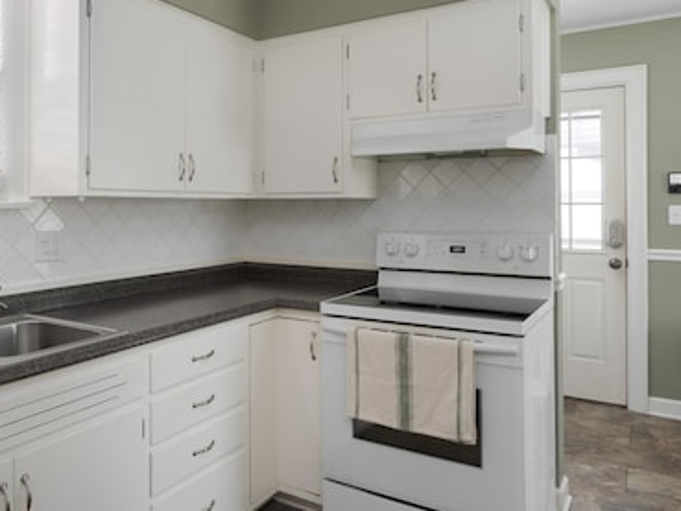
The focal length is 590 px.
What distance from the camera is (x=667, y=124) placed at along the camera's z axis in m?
3.82

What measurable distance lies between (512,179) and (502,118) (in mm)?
490

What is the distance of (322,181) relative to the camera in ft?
9.23

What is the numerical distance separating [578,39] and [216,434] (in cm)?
341

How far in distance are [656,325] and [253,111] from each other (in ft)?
9.25

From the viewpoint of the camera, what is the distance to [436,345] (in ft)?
6.98

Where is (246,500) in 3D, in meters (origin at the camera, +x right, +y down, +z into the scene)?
(-0.39, 0.98, 2.44)

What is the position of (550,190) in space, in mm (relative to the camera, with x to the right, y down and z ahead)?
(877, -282, 2622)

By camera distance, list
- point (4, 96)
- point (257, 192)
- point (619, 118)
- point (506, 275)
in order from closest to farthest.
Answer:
point (4, 96) < point (506, 275) < point (257, 192) < point (619, 118)

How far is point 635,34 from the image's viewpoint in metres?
3.85

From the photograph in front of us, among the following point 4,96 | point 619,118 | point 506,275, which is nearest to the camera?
point 4,96

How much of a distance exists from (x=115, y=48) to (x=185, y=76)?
0.41m

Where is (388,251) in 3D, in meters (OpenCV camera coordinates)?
(0.20, -0.02, 2.69)

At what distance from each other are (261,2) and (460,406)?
217 cm

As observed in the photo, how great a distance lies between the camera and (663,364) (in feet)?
13.0

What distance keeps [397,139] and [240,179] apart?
831 millimetres

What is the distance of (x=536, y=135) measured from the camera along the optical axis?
2.35 m

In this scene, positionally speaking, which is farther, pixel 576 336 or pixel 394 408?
pixel 576 336

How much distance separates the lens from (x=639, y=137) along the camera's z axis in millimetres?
3865

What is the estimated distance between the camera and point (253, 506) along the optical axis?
249 centimetres

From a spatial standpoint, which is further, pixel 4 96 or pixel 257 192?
pixel 257 192

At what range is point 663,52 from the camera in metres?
3.80

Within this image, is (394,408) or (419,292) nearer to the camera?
(394,408)
